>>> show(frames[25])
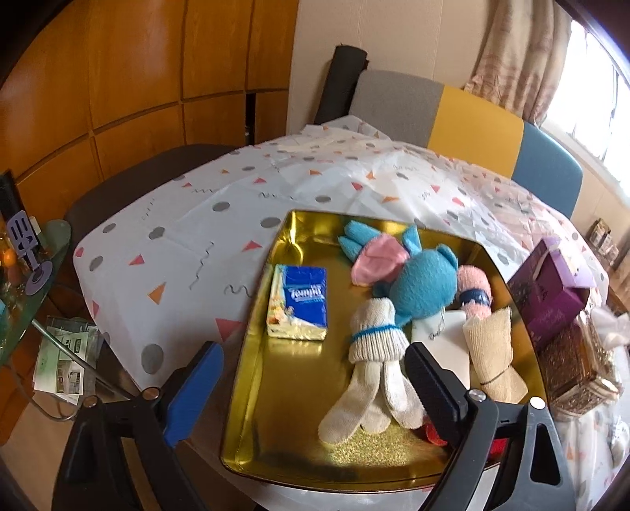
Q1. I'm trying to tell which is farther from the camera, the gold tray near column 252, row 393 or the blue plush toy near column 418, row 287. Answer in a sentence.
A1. Of the gold tray near column 252, row 393 and the blue plush toy near column 418, row 287, the more distant from the viewpoint is the blue plush toy.

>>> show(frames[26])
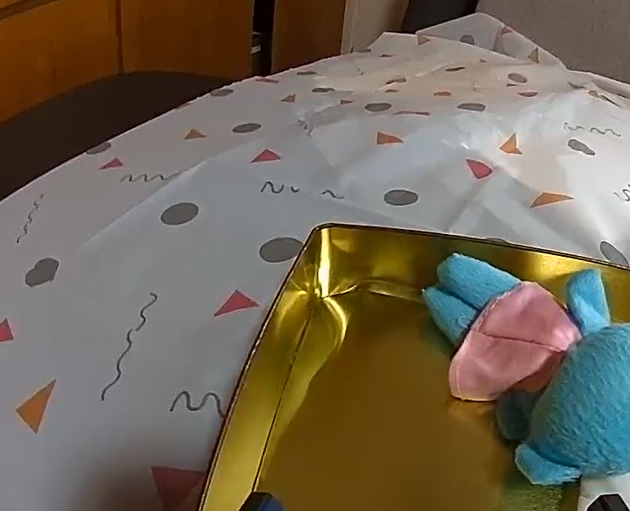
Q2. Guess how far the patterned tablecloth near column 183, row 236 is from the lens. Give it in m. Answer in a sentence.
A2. The z-distance from the camera to the patterned tablecloth near column 183, row 236 is 0.38 m.

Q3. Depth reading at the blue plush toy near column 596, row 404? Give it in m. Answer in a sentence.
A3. Seen from the camera, the blue plush toy near column 596, row 404 lies at a depth of 0.17 m.

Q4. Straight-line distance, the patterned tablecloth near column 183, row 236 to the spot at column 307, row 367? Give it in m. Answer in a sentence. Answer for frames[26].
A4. The distance from the patterned tablecloth near column 183, row 236 to the spot at column 307, row 367 is 0.17 m.

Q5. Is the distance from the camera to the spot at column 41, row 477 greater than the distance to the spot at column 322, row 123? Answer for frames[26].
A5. no

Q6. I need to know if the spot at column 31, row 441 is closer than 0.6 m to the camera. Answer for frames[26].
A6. yes

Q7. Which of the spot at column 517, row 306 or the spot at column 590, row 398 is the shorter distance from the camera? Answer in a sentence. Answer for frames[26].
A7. Between the spot at column 517, row 306 and the spot at column 590, row 398, the one closer to the camera is the spot at column 590, row 398.

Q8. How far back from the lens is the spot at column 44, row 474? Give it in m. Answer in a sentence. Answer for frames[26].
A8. The spot at column 44, row 474 is at a depth of 0.22 m.

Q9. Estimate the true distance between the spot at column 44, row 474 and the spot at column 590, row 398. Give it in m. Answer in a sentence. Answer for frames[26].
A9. The distance from the spot at column 44, row 474 to the spot at column 590, row 398 is 0.25 m.

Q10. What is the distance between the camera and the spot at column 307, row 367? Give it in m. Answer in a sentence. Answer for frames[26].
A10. In camera coordinates, the spot at column 307, row 367 has a depth of 0.27 m.

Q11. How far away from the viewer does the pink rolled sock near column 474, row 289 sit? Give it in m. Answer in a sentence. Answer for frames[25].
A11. Looking through the camera, the pink rolled sock near column 474, row 289 is about 0.23 m away.

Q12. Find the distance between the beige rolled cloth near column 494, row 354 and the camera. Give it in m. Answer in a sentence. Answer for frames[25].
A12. The distance from the camera to the beige rolled cloth near column 494, row 354 comes out to 0.16 m.

